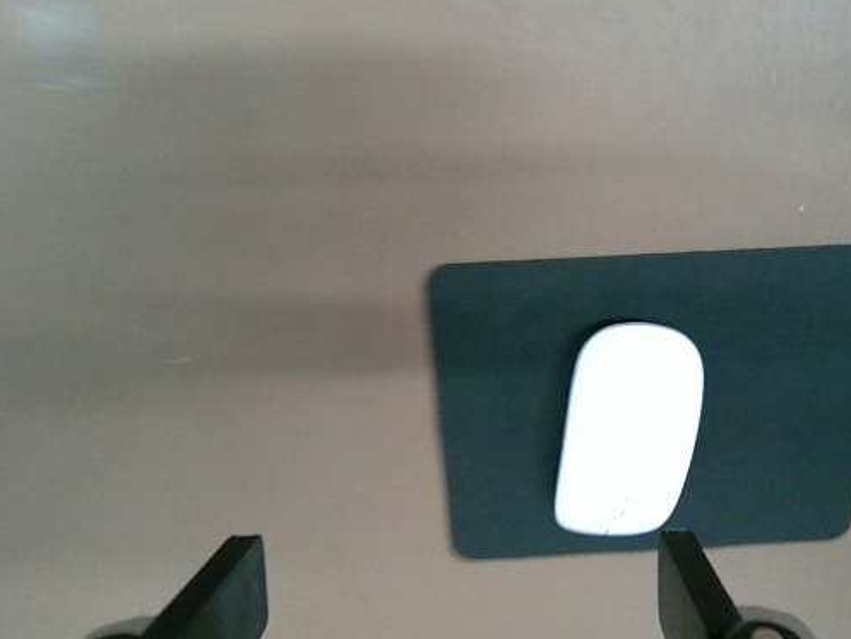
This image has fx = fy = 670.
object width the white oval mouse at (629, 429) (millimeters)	59
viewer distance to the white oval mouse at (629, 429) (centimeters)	29.3
